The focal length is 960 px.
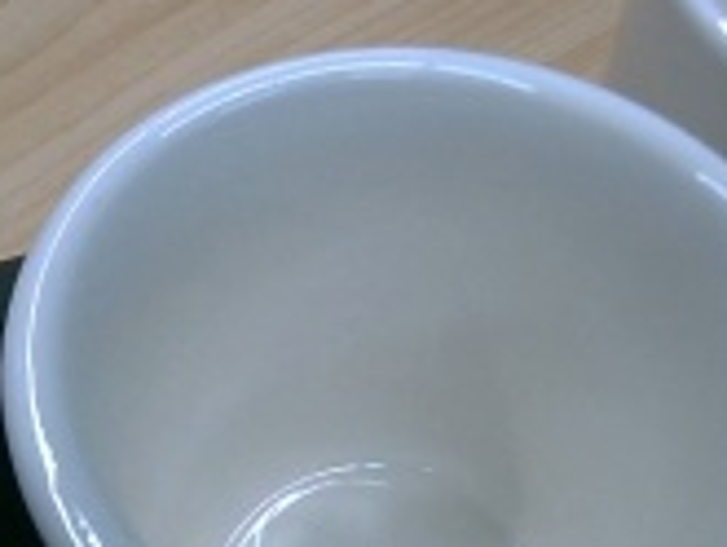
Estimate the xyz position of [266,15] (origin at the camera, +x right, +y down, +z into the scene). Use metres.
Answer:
(-0.021, -0.054, 0.208)

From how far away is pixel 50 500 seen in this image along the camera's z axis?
66 mm

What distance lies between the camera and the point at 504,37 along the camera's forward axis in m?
0.210

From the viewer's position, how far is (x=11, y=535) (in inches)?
3.23

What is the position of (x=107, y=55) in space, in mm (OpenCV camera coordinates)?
(-52, -44, 197)

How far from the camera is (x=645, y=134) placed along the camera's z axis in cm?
9.2

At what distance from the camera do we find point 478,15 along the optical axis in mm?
214

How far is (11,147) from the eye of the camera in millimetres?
178

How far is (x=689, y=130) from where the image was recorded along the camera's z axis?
9.6cm

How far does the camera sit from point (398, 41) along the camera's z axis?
20.6cm

